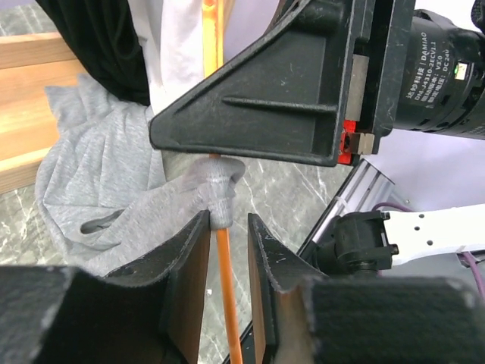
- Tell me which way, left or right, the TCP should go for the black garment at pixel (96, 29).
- Left
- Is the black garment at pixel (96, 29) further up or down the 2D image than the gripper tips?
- Up
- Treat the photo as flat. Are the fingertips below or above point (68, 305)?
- Above
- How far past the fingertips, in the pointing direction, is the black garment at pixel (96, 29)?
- 281 mm
